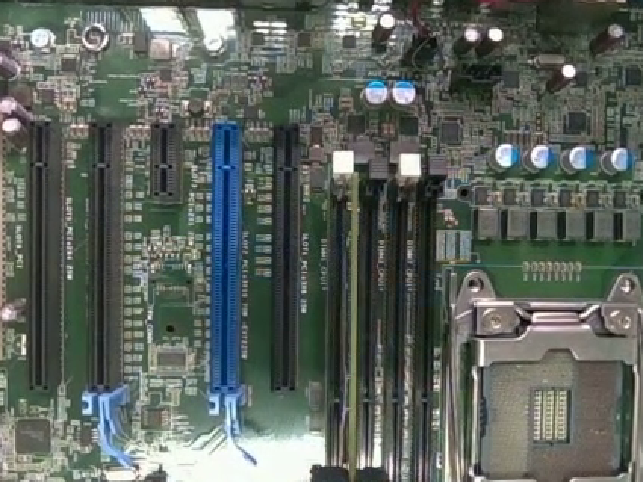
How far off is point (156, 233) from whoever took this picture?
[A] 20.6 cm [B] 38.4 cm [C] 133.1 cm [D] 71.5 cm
A
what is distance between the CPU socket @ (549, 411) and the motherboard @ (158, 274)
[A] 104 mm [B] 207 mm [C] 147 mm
C
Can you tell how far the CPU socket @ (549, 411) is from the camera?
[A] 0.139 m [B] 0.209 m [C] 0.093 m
B
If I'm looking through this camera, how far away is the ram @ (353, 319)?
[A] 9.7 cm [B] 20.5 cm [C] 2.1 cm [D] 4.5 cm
B
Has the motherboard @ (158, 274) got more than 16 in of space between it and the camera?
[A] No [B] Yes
A
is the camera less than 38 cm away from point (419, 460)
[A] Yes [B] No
A
